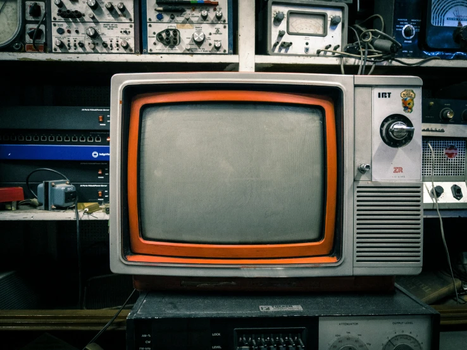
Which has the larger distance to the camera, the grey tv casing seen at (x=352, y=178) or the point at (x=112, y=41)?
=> point at (x=112, y=41)
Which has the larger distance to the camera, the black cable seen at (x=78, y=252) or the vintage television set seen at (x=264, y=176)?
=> black cable
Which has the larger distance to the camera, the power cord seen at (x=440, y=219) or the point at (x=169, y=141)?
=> power cord seen at (x=440, y=219)
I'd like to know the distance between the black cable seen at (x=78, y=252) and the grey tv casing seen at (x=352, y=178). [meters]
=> 0.537
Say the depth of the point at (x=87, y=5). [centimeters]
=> 60.8
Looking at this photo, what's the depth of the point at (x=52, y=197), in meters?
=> 0.618
